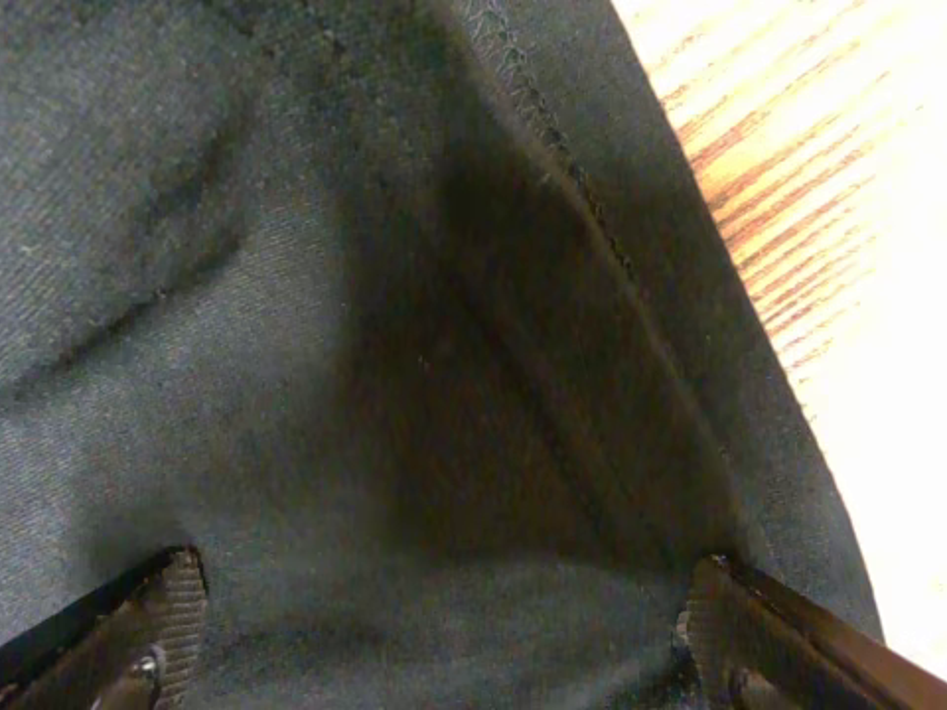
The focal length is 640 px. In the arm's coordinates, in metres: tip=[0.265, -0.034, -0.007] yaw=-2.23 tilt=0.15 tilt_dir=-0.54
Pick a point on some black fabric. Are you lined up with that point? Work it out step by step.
Black fabric: at (285, 304)
Spot straight below the gripper: (443, 582)
Gap right in the image ≈ -0.022 m
Gap up in the image ≈ 0.043 m
Image right, in the arm's axes = (cos(yaw), sin(yaw)) = (cos(-2.23), sin(-2.23)) = (-0.612, -0.790)
Image up, in the arm's axes = (-sin(yaw), cos(yaw)) = (0.790, -0.612)
Move = gap right × image right + gap up × image up = -0.022 × (-0.612, -0.790) + 0.043 × (0.790, -0.612) = (0.047, -0.009) m
Goal = tip + move = (0.265, -0.034) + (0.047, -0.009) = (0.312, -0.043) m
Distance to move = √(0.047² + (-0.009)²) = 0.048 m
Lined up (within 0.02 m)? 0.048 ≥ 0.02, so no
